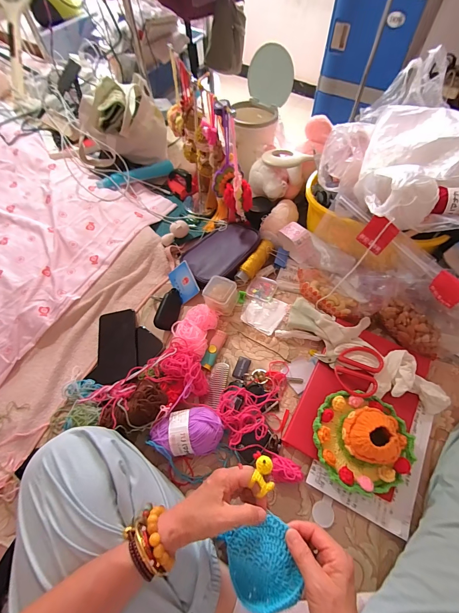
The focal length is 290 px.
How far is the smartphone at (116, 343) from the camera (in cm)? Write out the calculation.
Opposite edges: (120, 311), (115, 382)
True size across the view ≈ 14.2 cm
Apparent size = √((120 − 115)² + (382 − 311)²) = 71 px
Distance from the camera = focal length × true size / apparent size = 290 × 14.2 / 71 = 58.0 cm
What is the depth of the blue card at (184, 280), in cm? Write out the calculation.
Opposite edges: (175, 267), (191, 298)
True size across the view ≈ 7.7 cm
Apparent size = √((191 − 175)² + (298 − 267)²) = 35 px
Distance from the camera = focal length × true size / apparent size = 290 × 7.7 / 35 = 63.8 cm
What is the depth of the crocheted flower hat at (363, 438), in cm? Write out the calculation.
Opposite edges: (363, 397), (363, 494)
True size across the view ≈ 14.8 cm
Apparent size = 494 − 397 = 97 px
Distance from the camera = focal length × true size / apparent size = 290 × 14.8 / 97 = 44.2 cm
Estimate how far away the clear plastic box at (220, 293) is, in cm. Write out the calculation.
Opposite edges: (219, 276), (219, 315)
True size across the view ≈ 7.9 cm
Apparent size = 315 − 276 = 39 px
Distance from the camera = focal length × true size / apparent size = 290 × 7.9 / 39 = 58.7 cm
